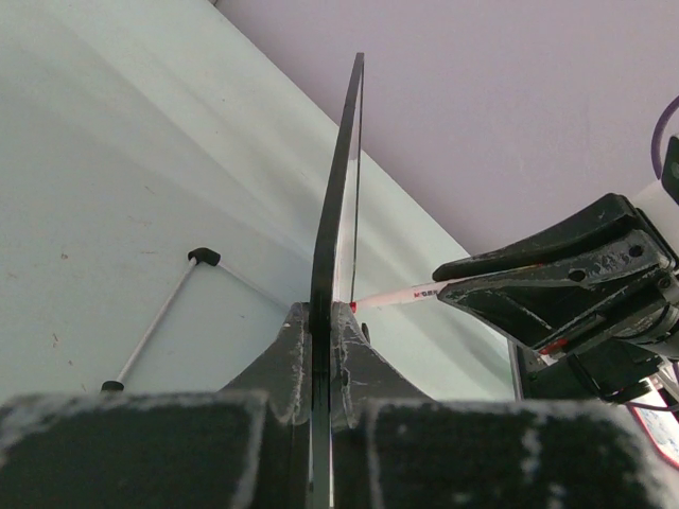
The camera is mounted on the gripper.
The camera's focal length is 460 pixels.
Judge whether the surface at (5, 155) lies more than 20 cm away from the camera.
Yes.
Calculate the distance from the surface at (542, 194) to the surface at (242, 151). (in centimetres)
About 54.6 cm.
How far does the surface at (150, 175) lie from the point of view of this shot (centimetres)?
About 37.6 cm.
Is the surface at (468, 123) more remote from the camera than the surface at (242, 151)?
Yes.
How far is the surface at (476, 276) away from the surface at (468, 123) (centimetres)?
About 54.8 cm.
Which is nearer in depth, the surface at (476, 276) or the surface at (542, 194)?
The surface at (476, 276).
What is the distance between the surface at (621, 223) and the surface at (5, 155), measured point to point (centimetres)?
About 39.1 cm.
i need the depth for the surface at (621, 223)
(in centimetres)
About 27.9 cm.
